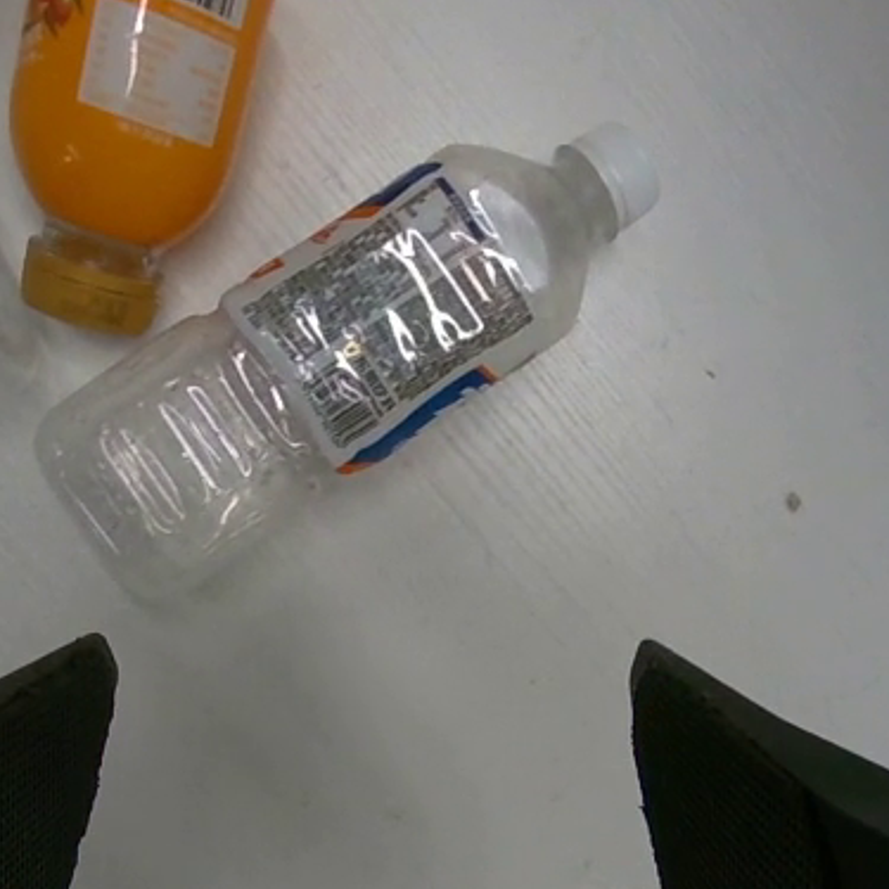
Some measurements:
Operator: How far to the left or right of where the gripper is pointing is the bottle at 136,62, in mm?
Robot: Left: 65 millimeters
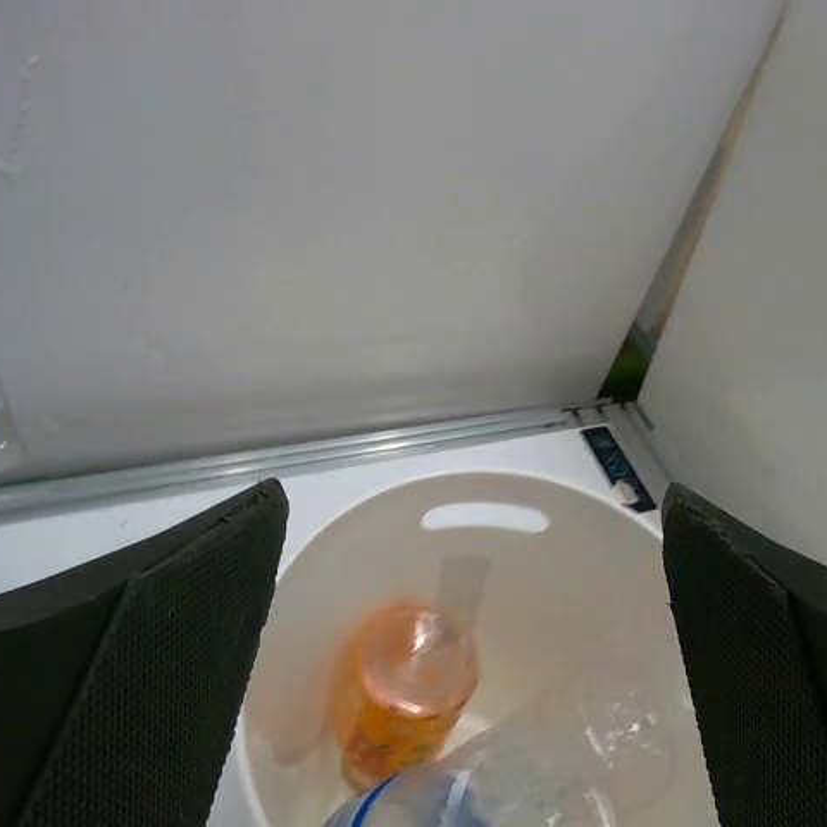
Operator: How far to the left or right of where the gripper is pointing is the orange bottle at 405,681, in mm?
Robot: Left: 37 millimeters
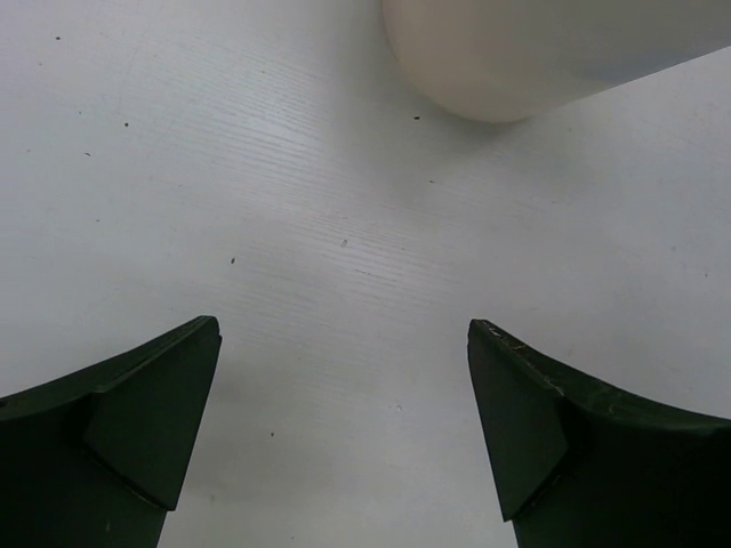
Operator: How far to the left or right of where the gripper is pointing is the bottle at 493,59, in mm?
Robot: Right: 72 millimeters
